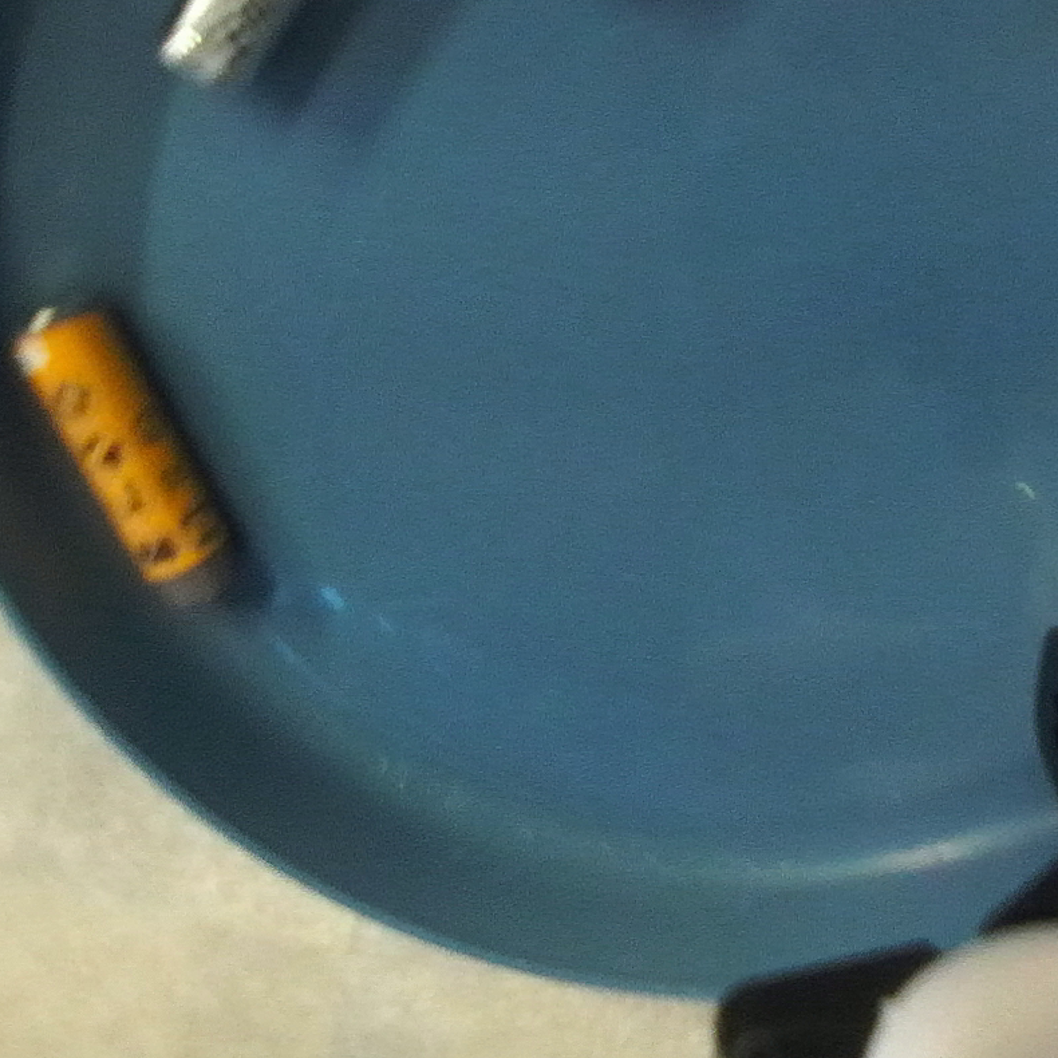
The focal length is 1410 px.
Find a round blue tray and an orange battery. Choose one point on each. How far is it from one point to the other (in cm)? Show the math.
Round blue tray: pixel (679, 288), depth ~ 21.2 cm
Orange battery: pixel (71, 354), depth ~ 20.6 cm
Difference in the image plane ~ 8.9 cm
Depth difference = 21.2 - 20.6 = 0.6 cm
Total distance = sqrt(difference in the image plane**2 + depth difference**2) = sqrt(8.9**2 + 0.6**2) = 8.9 cm
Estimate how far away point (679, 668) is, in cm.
24.3
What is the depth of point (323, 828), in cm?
24.3
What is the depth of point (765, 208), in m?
0.206
